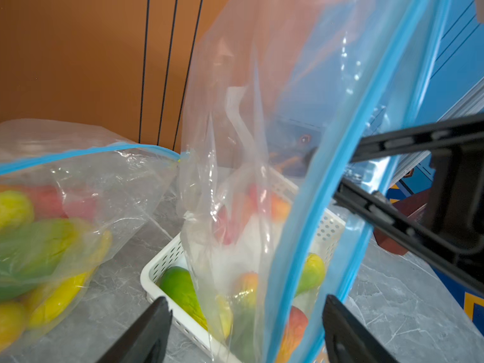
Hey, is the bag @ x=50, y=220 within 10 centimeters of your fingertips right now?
no
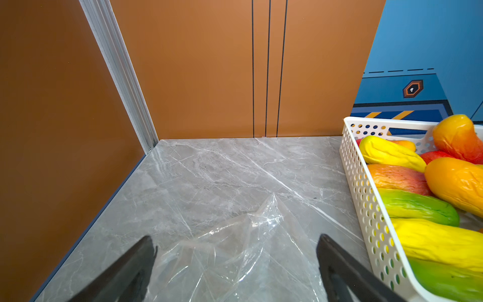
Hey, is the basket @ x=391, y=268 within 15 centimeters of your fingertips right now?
no
